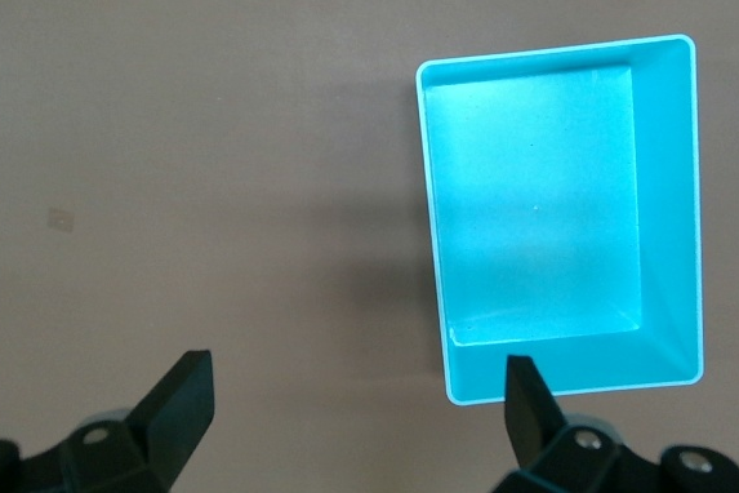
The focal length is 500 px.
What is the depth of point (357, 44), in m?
0.530
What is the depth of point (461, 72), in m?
0.490
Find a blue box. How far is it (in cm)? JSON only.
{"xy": [564, 176], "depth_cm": 54.4}
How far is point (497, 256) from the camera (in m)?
0.557
